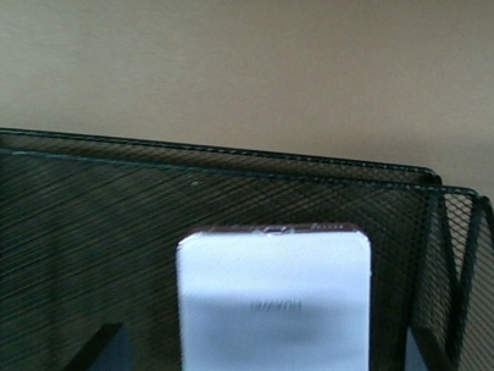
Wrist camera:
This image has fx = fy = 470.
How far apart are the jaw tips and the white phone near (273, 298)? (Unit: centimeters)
Approximately 2.0 centimeters.
